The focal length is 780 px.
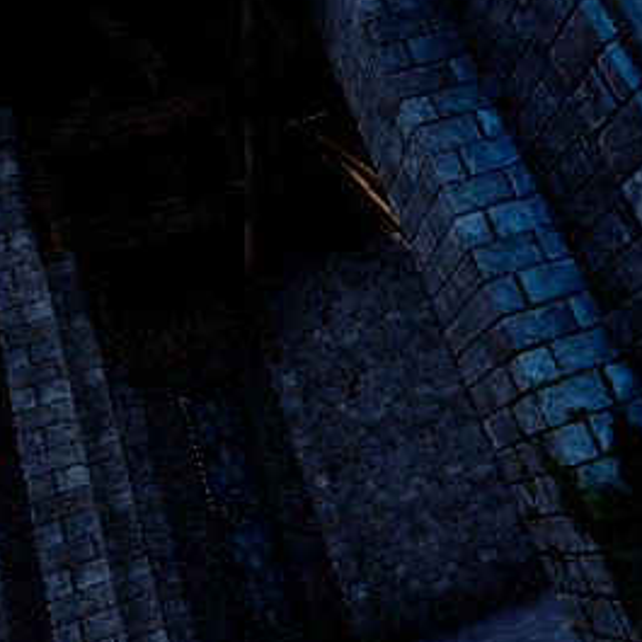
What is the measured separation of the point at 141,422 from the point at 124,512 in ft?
16.7

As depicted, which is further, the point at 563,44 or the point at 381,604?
the point at 381,604

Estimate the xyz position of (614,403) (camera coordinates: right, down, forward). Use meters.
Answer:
(1.43, 0.36, 4.00)

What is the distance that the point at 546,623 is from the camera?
12062 millimetres

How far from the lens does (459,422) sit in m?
15.7

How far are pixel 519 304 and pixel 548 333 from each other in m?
0.20

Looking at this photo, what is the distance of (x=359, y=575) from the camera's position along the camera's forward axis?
14.8 meters

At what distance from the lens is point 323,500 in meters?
15.0

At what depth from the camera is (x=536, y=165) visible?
13.7ft

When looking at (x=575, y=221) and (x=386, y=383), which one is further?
(x=386, y=383)

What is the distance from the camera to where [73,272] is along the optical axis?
10.9m

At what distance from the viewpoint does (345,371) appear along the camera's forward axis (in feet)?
51.6

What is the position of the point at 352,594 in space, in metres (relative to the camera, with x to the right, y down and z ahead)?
(0.50, 4.63, 14.65)

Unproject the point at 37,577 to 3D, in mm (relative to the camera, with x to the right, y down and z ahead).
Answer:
(-5039, 4381, 14377)

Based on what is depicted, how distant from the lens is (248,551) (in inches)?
597

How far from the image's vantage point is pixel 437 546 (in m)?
15.1

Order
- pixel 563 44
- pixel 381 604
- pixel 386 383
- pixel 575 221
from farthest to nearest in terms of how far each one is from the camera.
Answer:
pixel 386 383 > pixel 381 604 > pixel 575 221 > pixel 563 44

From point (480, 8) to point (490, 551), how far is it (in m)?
12.6

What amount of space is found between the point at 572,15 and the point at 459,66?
4.04 ft

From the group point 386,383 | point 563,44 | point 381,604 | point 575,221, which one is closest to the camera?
point 563,44

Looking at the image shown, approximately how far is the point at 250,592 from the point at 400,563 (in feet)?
9.06

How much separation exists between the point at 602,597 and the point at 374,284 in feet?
40.7
